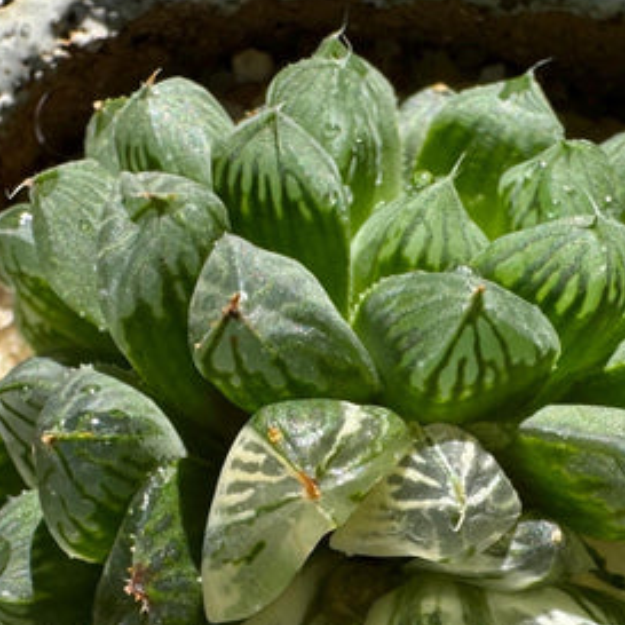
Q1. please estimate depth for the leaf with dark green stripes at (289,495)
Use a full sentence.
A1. The depth of the leaf with dark green stripes at (289,495) is 18.8 centimeters.

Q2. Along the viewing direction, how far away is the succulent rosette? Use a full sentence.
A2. The photo places the succulent rosette at a depth of 19.1 centimeters.

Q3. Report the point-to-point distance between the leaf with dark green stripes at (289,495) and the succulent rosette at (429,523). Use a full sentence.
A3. The 3D distance between the leaf with dark green stripes at (289,495) and the succulent rosette at (429,523) comes to 1.2 centimeters.

